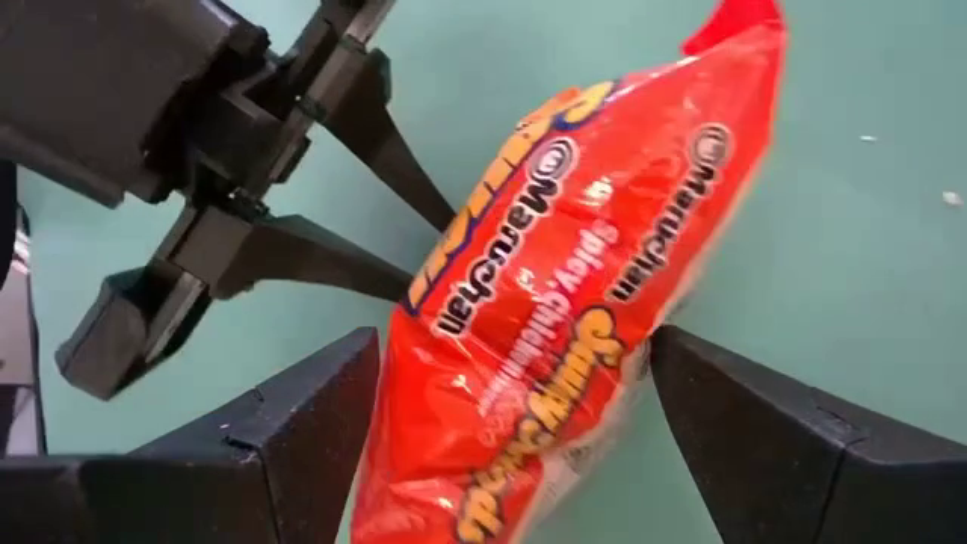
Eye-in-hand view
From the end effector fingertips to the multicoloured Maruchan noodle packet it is 20 mm.
